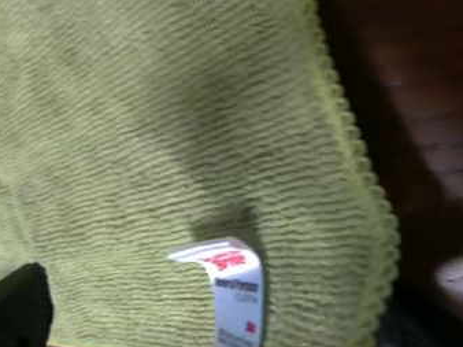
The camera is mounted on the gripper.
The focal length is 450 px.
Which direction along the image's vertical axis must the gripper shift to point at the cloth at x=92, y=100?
up
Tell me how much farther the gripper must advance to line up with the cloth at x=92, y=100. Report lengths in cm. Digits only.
5.0
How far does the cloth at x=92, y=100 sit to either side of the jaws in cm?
left 3.2
